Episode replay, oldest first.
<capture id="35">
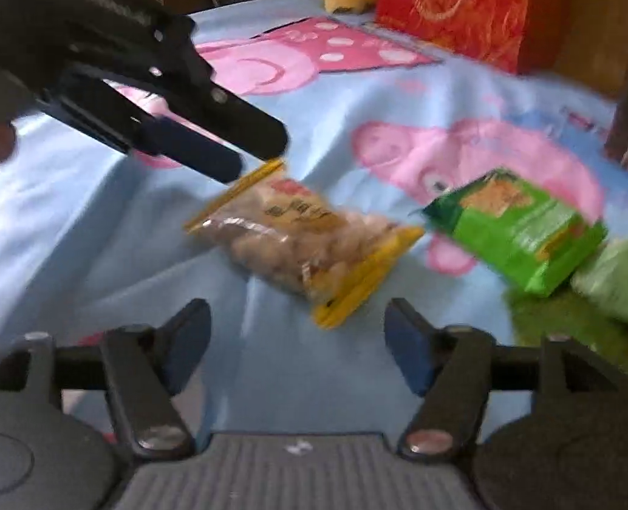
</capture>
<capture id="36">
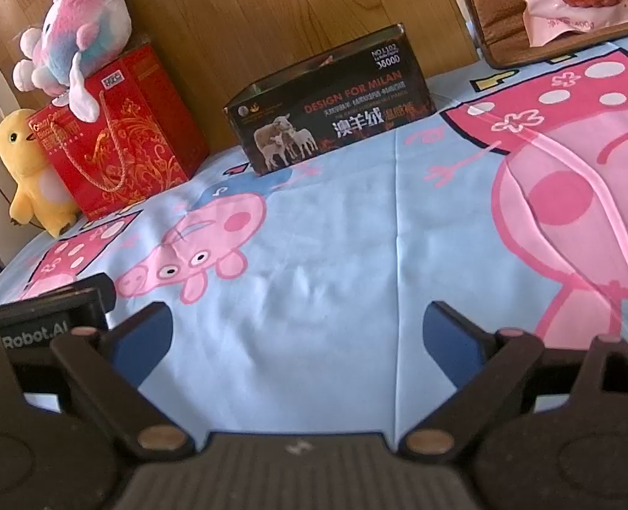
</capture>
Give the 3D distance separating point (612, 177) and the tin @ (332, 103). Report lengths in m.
Around 0.271 m
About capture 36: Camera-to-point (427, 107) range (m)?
Around 0.405 m
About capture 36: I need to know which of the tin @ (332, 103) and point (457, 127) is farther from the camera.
The tin @ (332, 103)
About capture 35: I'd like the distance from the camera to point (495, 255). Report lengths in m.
Around 0.182 m
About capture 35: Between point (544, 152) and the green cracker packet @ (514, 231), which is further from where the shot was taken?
Point (544, 152)
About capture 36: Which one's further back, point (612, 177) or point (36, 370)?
Point (612, 177)
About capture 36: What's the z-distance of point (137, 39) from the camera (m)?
Around 0.580 m
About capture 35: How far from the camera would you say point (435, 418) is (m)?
Around 0.065 m
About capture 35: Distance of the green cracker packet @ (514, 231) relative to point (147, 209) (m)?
Around 0.174 m
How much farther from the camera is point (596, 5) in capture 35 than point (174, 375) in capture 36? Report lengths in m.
0.102 m
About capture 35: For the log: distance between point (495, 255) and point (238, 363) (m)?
Around 0.113 m
